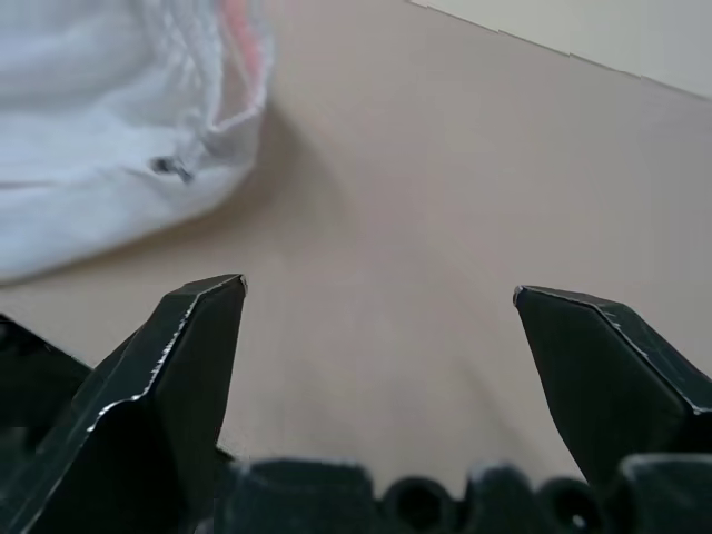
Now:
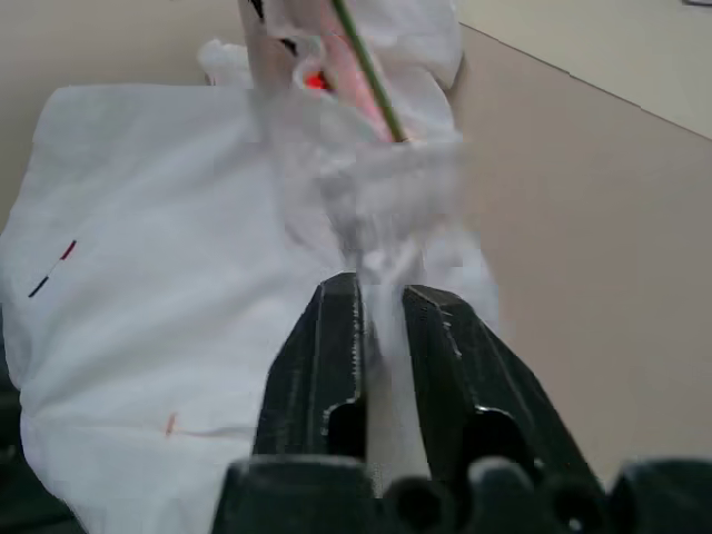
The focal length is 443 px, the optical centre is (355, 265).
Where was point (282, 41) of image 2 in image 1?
out of view
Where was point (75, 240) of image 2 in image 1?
out of view
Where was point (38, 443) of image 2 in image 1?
out of view
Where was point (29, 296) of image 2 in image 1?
out of view
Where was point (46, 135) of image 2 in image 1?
out of view
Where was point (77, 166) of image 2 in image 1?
out of view
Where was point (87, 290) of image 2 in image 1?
out of view
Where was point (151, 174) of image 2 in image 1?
out of view
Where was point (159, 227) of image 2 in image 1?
out of view
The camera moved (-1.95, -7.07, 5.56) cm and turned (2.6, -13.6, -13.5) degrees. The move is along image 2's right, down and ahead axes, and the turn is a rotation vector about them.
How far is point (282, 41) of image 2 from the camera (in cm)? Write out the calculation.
Match in image 1: out of view, so can't triangulate
Depth by eye ≈ 20.0 cm
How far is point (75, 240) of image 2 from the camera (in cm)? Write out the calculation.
Match in image 1: out of view, so can't triangulate
Depth by eye ≈ 21.4 cm
